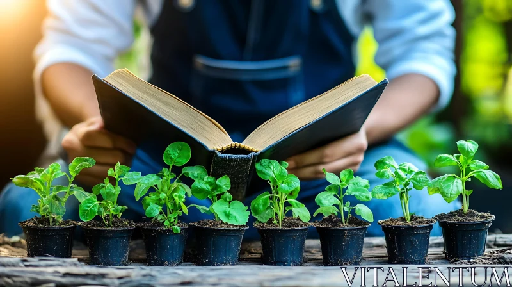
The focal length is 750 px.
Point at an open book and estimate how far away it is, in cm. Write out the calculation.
Position in the image: (213, 140)
Opposite edges: (103, 117), (361, 125)
Span in pixels = sqrt((361 - 103)^2 + (125 - 117)^2) = 258 px
True span: about 25.3 cm
Depth = focal length * true span / span in pixels = 750 * 25.3 / 258 = 73.5 cm
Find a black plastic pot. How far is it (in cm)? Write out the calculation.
Position in the image: (464, 238)
Opposite edges: (444, 244), (488, 230)
Span in pixels = sqrt((488 - 444)^2 + (244 - 230)^2) = 46 px
True span: about 4.8 cm
Depth = focal length * true span / span in pixels = 750 * 4.8 / 46 = 78.3 cm
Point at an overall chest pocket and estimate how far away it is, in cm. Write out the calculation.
Position in the image: (247, 86)
Opposite edges: (189, 87), (303, 86)
Span in pixels = sqrt((303 - 189)^2 + (87 - 86)^2) = 114 px
True span: about 16.6 cm
Depth = focal length * true span / span in pixels = 750 * 16.6 / 114 = 109.2 cm
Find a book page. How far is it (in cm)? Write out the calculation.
Position in the image: (307, 112)
Opposite edges: (243, 144), (372, 79)
Span in pixels = sqrt((372 - 243)^2 + (144 - 79)^2) = 144 px
True span: about 14.5 cm
Depth = focal length * true span / span in pixels = 750 * 14.5 / 144 = 75.5 cm
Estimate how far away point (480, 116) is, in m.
1.158
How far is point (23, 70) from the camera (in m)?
1.093
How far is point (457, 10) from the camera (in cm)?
116.4
